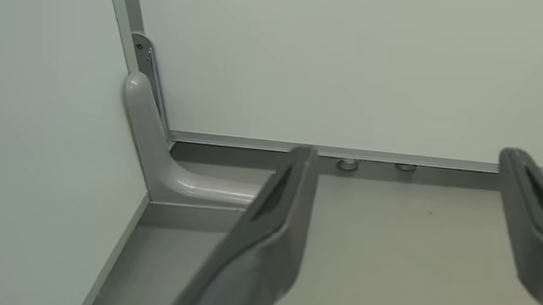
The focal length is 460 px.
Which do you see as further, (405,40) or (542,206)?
(405,40)

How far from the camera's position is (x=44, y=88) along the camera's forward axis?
42.3 centimetres

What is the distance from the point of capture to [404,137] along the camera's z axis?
27.08 inches

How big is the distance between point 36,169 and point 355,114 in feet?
1.33

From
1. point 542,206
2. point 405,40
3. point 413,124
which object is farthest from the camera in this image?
point 413,124

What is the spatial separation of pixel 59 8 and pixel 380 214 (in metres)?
0.51

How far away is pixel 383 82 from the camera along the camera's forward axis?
0.63 meters

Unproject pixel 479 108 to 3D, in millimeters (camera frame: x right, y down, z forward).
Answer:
(311, -68, 629)

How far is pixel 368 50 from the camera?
60.9 cm

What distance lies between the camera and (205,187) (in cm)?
64.2

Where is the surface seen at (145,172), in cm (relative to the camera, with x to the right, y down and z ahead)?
(-15.2, 2.5, 62.4)

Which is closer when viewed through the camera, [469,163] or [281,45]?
[281,45]

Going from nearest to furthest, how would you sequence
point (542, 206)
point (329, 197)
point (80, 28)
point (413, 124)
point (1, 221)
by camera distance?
point (542, 206) → point (1, 221) → point (80, 28) → point (413, 124) → point (329, 197)

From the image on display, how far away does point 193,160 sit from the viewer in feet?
2.66

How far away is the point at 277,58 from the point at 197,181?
198mm

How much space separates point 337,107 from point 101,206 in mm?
329

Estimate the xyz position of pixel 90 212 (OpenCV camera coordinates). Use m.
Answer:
(-0.179, 0.061, 0.524)

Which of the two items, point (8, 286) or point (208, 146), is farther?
point (208, 146)

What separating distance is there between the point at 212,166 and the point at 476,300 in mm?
476

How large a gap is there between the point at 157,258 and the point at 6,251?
28.3 cm

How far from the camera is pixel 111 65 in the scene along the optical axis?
1.712ft

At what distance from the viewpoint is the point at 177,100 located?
720 mm

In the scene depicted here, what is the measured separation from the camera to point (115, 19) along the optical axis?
515mm
